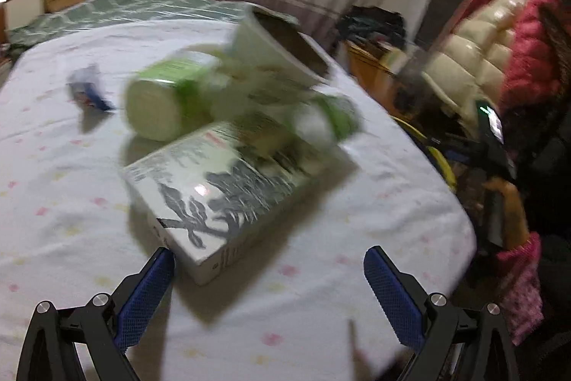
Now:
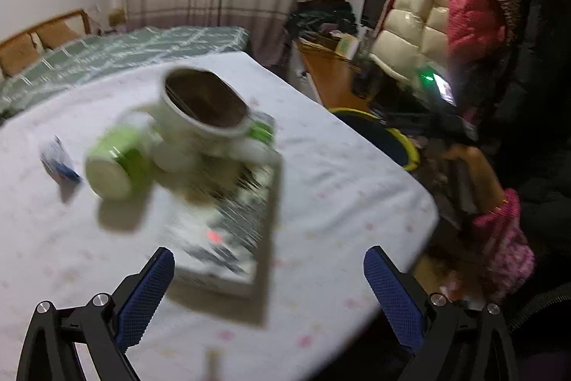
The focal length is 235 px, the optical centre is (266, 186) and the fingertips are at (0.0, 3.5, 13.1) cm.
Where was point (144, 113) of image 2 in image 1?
[206, 54]
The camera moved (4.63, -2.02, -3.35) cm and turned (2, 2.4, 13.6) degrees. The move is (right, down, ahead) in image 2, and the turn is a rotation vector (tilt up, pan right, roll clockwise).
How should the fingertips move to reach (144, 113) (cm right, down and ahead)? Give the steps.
In image 1: (206, 54)
Lens distortion: too large to triangulate
Estimated depth ≈ 22.7 cm
Right of the camera ≈ -13.6 cm
Down from the camera ≈ -8.2 cm
Offset = (right, down, depth) − fingertips = (-13.6, -8.2, 22.7) − (0.0, 3.5, 13.1) = (-13.6, -11.7, 9.6) cm
Between the fingers? no
